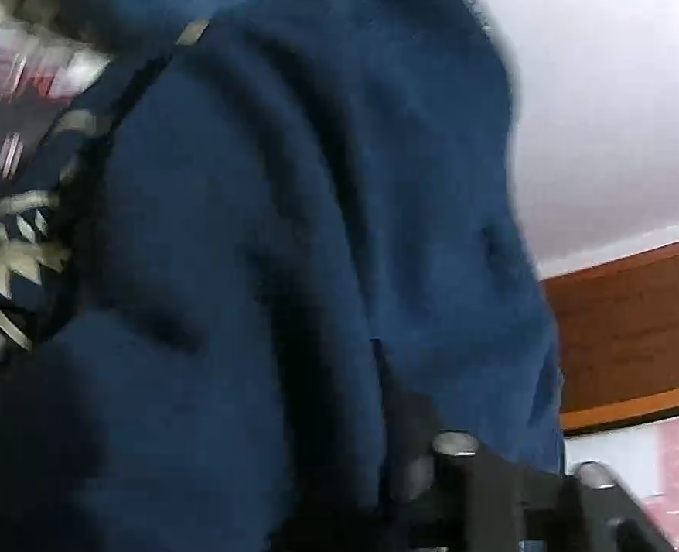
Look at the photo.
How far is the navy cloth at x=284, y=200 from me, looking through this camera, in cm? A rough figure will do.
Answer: 10 cm
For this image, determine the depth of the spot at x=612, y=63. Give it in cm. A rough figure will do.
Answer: 123 cm
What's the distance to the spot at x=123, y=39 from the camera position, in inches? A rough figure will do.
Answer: 6 in
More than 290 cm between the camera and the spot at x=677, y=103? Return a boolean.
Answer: false
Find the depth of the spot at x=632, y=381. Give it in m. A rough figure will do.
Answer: 1.62 m
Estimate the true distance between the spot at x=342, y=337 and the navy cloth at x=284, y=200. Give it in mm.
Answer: 32 mm
